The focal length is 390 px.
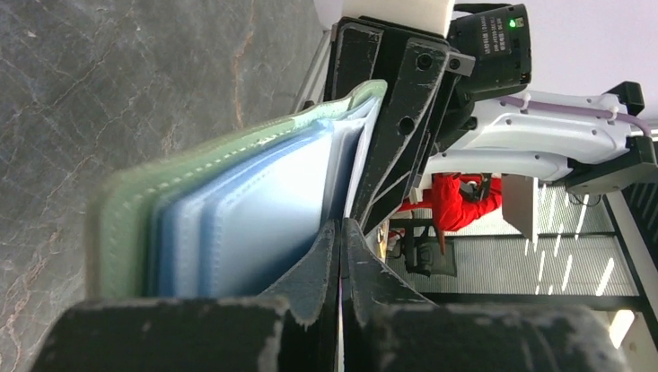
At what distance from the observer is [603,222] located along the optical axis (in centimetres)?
430.9

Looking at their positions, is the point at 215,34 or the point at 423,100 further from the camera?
the point at 215,34

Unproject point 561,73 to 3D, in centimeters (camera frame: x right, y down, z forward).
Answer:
(42.0, -20.3, 67.3)

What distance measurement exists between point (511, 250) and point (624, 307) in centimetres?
114.3

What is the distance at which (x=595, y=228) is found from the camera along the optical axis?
4.333 metres

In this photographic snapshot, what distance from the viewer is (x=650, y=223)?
12.262 ft

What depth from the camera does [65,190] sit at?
223 millimetres

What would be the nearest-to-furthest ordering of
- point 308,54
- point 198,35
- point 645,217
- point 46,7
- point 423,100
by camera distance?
point 423,100 < point 46,7 < point 198,35 < point 308,54 < point 645,217

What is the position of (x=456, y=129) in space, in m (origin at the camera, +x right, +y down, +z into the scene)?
(0.113, -0.050, 0.337)

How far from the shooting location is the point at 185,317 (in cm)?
3.4

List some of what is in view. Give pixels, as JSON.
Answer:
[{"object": "thin pale sheet", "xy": [361, 152]}]

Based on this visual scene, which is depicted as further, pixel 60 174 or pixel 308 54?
pixel 308 54

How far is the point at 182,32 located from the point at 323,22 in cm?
40.1

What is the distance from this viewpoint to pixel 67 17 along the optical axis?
22.8cm

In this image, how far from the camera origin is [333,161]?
13.3 cm

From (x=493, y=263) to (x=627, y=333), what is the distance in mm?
1425

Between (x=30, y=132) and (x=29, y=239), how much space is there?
56 mm

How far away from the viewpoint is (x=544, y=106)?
359 millimetres
